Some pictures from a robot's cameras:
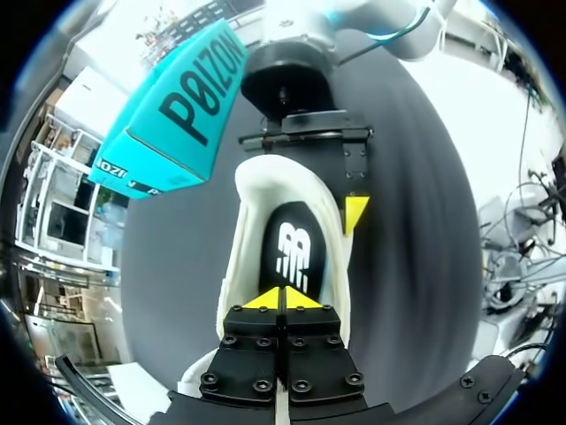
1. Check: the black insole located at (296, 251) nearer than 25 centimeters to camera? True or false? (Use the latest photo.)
True
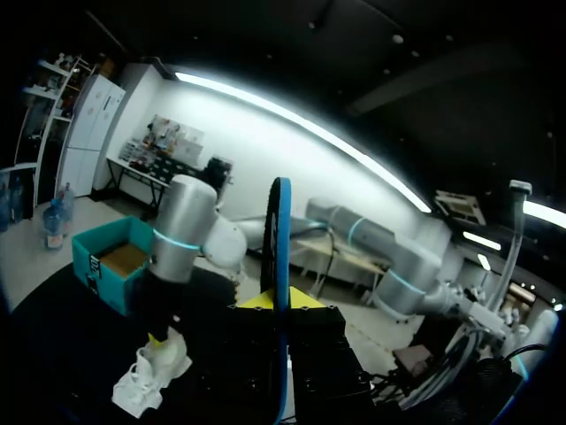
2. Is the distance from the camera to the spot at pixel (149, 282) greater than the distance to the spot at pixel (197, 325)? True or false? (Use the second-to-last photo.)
True
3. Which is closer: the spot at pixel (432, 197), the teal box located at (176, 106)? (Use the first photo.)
The spot at pixel (432, 197)
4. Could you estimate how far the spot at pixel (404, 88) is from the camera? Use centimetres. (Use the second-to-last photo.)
19.9 centimeters
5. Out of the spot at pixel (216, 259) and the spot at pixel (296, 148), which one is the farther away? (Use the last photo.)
The spot at pixel (296, 148)
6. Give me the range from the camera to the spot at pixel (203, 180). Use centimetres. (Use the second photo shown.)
254.7 centimeters
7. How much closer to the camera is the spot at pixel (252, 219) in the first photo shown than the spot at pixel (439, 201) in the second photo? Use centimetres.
258.0 centimeters
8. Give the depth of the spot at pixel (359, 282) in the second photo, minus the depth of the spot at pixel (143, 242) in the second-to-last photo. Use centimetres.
363.5 centimeters
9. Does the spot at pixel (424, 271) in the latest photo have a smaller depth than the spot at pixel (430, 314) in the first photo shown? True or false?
False
